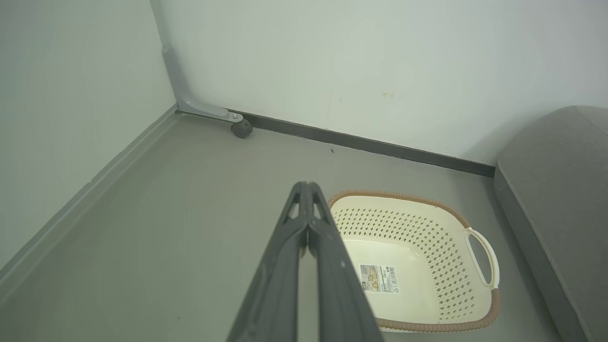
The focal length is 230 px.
distance from camera to the surface at [246, 94], in millimetres?
719
From this vantage point, how far off is the surface at [167, 57], in millimetres?
623
what is distance of the surface at [81, 209] to the camera
[millimetres]
492
What's the length of the vector from the surface at [481, 103] to the surface at [489, 311], in millimetres?
522
What's the extra depth of the surface at [74, 187] beyond the surface at [459, 317], in millimetres?
67
Give me the range from the camera to the surface at [481, 103]. [millimetres]
604
How far is the surface at [167, 57] from the surface at [74, 187], in millimetres?
405
What depth would a depth sensor at the camera report for the surface at [489, 311], in millimetres?
345
